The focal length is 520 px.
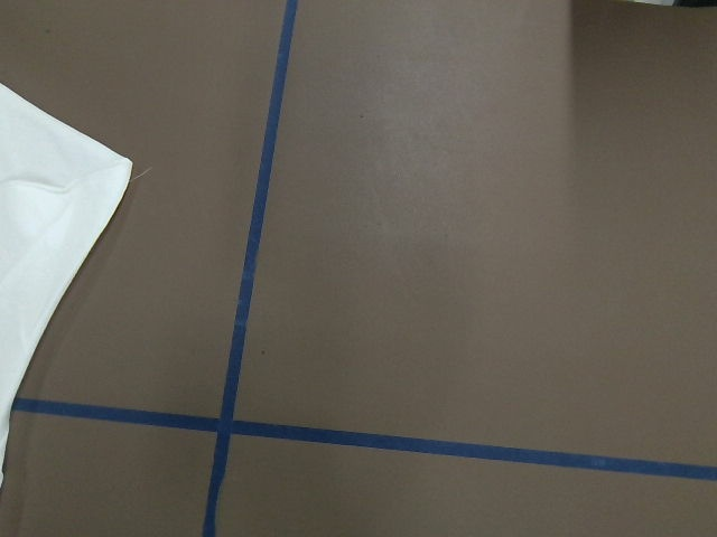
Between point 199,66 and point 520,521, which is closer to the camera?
point 520,521

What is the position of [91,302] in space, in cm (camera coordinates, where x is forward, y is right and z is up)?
(41.2, -21.4, -2.9)

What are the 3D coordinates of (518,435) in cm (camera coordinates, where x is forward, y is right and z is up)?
(38.9, 11.9, -12.7)

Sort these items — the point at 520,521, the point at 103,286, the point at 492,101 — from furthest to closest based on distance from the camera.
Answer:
the point at 492,101, the point at 103,286, the point at 520,521

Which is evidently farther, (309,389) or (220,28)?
(220,28)

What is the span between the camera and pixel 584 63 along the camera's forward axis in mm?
455

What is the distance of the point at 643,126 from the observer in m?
0.44

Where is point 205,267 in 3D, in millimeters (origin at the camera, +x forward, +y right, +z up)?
(417, -124, -1)

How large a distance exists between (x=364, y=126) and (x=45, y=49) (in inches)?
11.59

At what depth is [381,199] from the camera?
0.43 m

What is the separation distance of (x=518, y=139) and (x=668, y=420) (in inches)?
9.86

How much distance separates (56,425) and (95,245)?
0.14 meters

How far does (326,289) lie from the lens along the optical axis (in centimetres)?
41.3

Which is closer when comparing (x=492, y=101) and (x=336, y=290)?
(x=336, y=290)

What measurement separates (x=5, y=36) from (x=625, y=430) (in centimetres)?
62.0

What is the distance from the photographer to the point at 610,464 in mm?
384

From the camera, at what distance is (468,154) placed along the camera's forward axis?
1.435ft

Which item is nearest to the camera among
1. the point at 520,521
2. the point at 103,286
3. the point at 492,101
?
the point at 520,521

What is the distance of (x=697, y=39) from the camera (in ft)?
1.51

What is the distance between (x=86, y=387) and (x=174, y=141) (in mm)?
211

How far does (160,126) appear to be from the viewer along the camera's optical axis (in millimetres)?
443

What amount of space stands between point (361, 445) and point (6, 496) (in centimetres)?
26.5

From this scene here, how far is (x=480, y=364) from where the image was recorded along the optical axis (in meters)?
0.40
